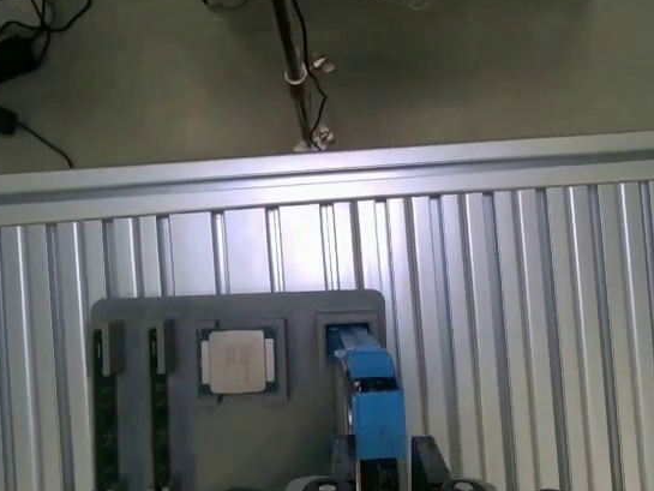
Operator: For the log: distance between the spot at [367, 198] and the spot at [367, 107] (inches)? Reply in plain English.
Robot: The estimated distance from the spot at [367, 107] to the spot at [367, 198] is 36.3 in.
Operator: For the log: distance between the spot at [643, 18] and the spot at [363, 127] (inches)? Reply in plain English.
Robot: The estimated distance from the spot at [363, 127] to the spot at [643, 18] is 32.2 in.
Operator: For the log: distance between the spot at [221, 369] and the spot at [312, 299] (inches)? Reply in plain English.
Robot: The estimated distance from the spot at [312, 299] to the spot at [221, 369] is 3.0 in.
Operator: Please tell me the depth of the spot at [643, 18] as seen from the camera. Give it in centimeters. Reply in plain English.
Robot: The range from the camera to the spot at [643, 18] is 124.2 cm.
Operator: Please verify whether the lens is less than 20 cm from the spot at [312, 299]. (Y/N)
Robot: N
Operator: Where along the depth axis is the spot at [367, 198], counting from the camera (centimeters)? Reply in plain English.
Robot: Measured from the camera, the spot at [367, 198] is 34.6 cm away.
